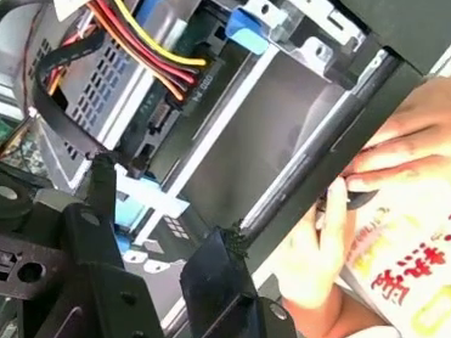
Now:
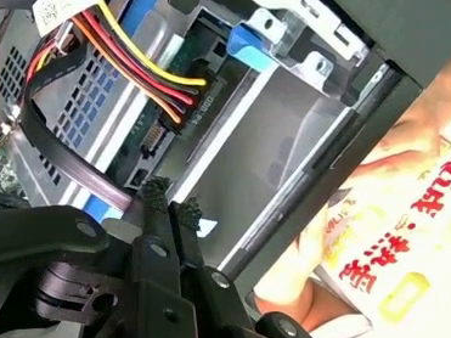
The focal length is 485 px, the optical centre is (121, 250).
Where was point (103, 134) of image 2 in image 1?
[115, 112]
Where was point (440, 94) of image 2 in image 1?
out of view
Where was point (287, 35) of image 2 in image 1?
[288, 22]
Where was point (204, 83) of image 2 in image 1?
[204, 63]
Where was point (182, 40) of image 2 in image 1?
[186, 24]
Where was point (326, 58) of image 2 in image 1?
[325, 44]
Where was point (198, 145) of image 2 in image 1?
[203, 124]
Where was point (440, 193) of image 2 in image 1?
out of view
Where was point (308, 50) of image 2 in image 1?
[307, 36]
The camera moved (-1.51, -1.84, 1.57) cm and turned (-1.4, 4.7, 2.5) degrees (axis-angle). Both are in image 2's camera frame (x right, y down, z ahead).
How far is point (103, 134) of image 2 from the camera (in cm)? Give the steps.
Match in image 1: (115, 112)
Lens distortion: small
Without the rotation = (115, 112) rotated by (1.4, -4.7, -2.5) degrees = (69, 100)
Shift in x = 69 - 103 = -34 px
Pixels from centre = 69 - 121 = -52 px
Depth = (focal length × move right - pixels from centre × move ahead) / shift = (485 × (-1.51) - (-52) × 1.57) / (-34) = (-732.35 - (-81.64)) / (-34) = -650.71 / (-34) = 19.1 cm
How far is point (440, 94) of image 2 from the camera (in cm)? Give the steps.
Match in image 1: out of view, so can't triangulate
Estimated depth ≈ 46.1 cm
